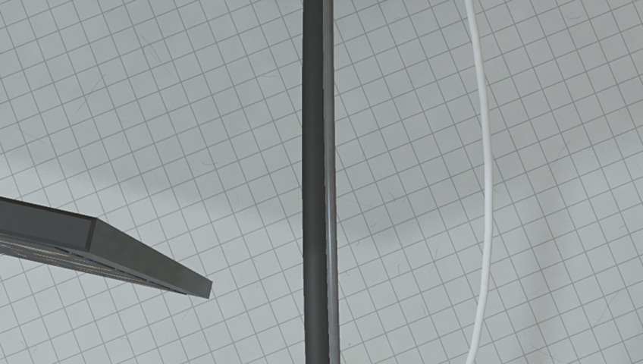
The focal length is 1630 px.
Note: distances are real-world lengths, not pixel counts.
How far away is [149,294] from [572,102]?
0.804 feet

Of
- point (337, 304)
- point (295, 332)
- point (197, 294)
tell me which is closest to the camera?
point (337, 304)

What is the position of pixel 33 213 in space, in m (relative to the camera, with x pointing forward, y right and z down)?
(0.359, -0.063, 0.007)

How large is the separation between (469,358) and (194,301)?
234 mm

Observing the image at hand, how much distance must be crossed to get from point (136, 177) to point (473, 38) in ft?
0.95

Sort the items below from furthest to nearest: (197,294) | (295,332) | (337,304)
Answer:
(295,332), (197,294), (337,304)

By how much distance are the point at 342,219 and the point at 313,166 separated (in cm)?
18.5

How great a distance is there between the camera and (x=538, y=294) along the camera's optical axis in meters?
0.85

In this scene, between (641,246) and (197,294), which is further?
(641,246)

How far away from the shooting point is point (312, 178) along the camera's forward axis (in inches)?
26.53

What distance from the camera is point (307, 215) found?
673 millimetres

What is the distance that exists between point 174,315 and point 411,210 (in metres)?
0.14

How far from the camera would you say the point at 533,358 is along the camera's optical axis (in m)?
0.85

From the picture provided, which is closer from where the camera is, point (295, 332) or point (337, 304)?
point (337, 304)

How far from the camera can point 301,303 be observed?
0.85m

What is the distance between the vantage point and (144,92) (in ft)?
2.84

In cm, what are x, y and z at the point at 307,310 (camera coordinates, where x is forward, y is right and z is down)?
(67.3, -0.6, 5.3)

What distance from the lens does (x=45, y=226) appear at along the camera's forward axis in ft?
1.18

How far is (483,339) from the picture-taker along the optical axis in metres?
0.85

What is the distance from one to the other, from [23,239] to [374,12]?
52.0 cm

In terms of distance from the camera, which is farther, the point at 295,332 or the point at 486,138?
the point at 295,332

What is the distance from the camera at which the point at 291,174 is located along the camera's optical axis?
33.85 inches

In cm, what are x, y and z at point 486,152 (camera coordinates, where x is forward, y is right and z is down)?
(62.3, 6.3, -1.1)
